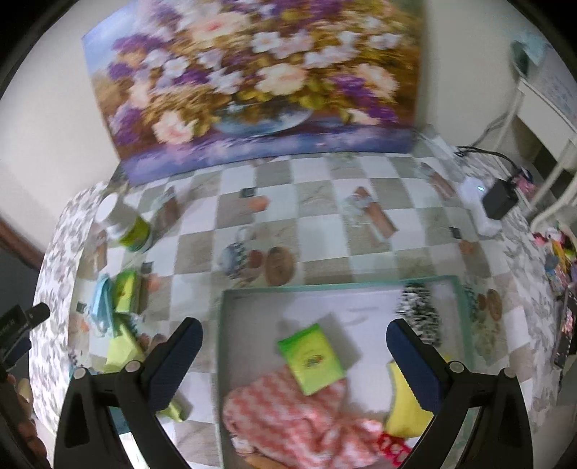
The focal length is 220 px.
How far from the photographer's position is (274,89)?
0.928 ft

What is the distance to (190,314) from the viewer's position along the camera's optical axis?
10.32 inches

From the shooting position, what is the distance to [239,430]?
0.565 ft

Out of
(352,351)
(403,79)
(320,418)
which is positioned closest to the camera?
(320,418)

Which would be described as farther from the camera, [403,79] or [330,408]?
[403,79]

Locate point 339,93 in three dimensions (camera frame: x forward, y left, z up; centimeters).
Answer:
(29.0, -7.9, 26.6)

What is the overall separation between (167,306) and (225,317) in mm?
98

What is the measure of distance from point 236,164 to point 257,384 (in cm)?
35.9

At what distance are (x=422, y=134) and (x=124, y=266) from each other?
675 mm

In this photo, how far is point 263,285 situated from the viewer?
275mm

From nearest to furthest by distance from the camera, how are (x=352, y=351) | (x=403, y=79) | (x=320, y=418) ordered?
(x=320, y=418) → (x=352, y=351) → (x=403, y=79)

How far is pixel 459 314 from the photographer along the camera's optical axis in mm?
225

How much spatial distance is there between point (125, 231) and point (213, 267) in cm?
14.9

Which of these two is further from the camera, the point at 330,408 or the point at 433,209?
the point at 433,209

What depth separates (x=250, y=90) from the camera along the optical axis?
0.279 meters

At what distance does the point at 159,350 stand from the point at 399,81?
0.456 metres

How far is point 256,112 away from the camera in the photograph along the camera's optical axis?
1.023 ft

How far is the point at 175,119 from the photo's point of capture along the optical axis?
299 millimetres

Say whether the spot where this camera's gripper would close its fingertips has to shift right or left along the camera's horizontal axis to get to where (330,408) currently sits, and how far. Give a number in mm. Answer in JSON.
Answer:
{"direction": "right", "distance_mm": 37}

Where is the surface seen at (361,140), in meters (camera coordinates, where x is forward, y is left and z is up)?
(0.358, -0.129, 0.211)

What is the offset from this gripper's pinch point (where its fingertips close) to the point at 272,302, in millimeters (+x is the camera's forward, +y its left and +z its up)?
(131, 24, -21)

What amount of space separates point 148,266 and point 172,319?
103 mm

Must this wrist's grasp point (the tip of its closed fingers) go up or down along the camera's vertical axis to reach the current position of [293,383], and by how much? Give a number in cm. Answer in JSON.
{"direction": "down", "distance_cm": 9.7}

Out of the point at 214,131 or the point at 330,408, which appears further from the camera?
the point at 214,131

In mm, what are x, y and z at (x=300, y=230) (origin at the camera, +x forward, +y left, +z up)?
(304, -11, 32)

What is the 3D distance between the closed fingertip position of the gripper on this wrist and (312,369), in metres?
0.104

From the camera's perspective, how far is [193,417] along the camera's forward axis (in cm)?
20.0
